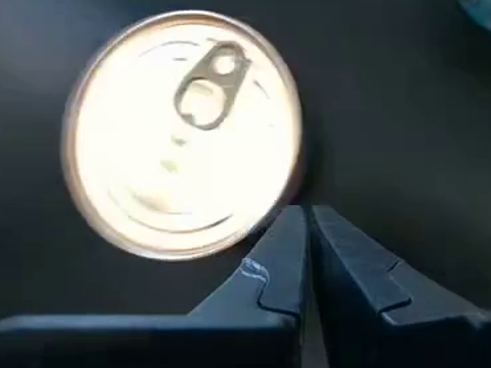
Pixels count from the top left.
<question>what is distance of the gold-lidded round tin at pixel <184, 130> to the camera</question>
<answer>13.9 cm</answer>
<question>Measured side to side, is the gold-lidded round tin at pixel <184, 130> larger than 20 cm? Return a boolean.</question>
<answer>false</answer>
